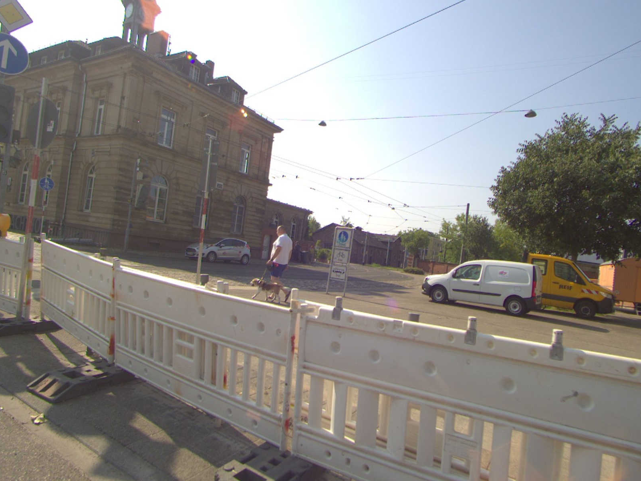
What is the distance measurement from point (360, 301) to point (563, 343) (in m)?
5.37

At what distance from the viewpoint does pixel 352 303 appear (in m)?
11.0

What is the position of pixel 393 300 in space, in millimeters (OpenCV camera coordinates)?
(2616, 2049, 14009)

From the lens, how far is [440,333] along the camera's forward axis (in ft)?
25.2

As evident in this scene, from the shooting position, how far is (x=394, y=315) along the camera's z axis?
9.57 meters

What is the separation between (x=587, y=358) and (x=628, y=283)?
1906cm

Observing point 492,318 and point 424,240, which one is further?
point 424,240

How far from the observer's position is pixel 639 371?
21.3 ft

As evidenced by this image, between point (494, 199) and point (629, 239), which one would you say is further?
point (494, 199)

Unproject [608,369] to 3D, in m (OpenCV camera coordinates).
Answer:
(4.71, 2.03, 6.30)

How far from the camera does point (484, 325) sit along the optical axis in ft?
32.4

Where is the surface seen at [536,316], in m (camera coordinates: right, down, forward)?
(7.60, 2.57, 13.66)

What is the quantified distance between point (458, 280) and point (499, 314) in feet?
6.08

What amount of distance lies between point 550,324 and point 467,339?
20.9 ft

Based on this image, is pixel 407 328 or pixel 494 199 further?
pixel 494 199

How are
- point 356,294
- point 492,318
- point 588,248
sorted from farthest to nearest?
point 588,248
point 356,294
point 492,318

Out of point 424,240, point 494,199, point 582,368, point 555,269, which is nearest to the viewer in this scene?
point 582,368

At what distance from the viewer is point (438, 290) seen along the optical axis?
49.2 ft

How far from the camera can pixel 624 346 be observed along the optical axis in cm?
928

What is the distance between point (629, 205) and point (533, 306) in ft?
22.0

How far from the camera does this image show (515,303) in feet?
43.7

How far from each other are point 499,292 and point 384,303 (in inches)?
170

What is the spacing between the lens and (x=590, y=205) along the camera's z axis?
642 inches
